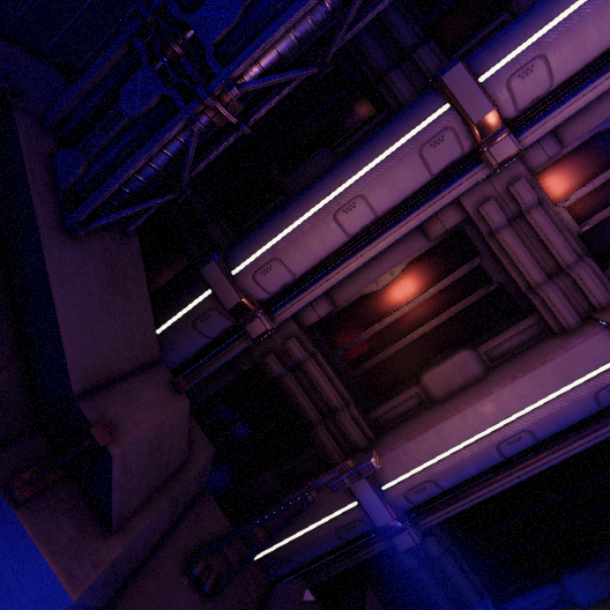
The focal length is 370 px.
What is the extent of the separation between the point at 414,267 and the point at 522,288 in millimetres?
1963

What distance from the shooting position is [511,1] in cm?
581

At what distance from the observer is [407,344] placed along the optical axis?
24.4 feet

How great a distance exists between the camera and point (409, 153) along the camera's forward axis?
5.68 m

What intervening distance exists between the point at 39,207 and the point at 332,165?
13.8 feet

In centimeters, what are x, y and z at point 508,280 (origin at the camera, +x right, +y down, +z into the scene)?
(382, -47, 665)

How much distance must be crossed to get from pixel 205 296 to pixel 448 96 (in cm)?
531

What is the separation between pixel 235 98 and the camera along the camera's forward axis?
392 cm

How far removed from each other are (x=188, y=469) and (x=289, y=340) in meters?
2.77

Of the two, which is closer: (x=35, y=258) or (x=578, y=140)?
(x=35, y=258)

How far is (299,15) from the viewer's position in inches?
142

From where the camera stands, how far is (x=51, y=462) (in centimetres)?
448

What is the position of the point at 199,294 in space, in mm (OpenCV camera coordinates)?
(-1941, -222, 7020)

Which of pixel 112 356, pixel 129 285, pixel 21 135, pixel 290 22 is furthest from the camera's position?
pixel 129 285

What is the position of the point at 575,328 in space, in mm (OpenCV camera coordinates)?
(4637, 397, 6054)

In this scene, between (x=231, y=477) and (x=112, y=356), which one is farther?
(x=231, y=477)

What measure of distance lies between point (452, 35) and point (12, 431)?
8.92 metres

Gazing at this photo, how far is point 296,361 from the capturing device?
7516 mm

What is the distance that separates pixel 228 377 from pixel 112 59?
20.0ft

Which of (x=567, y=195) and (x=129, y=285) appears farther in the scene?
(x=567, y=195)

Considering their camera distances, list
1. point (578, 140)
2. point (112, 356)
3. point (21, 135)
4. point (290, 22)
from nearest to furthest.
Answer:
point (290, 22)
point (21, 135)
point (112, 356)
point (578, 140)

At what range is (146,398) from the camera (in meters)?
5.38

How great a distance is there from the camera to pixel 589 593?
271 inches
